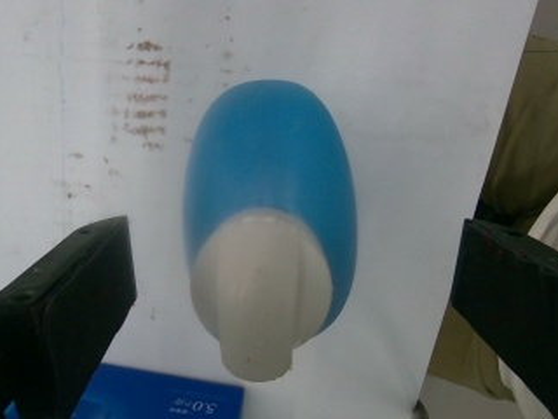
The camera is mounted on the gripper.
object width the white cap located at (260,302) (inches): 1
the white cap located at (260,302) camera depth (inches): 3
